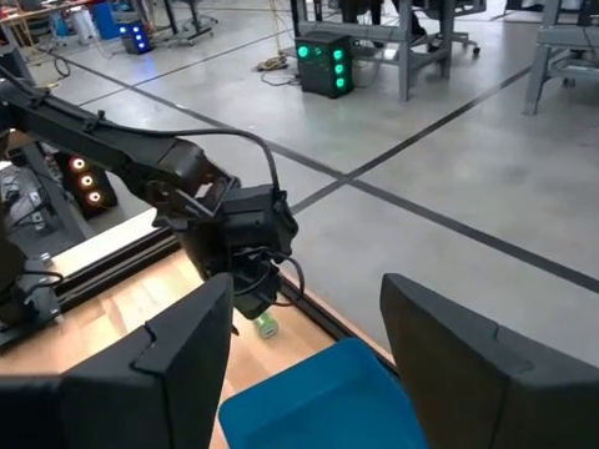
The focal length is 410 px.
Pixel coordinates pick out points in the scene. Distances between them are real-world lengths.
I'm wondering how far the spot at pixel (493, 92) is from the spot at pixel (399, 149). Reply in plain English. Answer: About 112 centimetres, straight-line.
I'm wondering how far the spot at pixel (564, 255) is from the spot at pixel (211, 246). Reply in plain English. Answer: About 185 centimetres, straight-line.
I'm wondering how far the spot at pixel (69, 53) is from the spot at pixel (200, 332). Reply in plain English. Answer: About 756 centimetres, straight-line.
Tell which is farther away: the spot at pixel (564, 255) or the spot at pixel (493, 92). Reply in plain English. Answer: The spot at pixel (493, 92).
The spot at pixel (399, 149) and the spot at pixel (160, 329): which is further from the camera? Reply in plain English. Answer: I think the spot at pixel (399, 149).
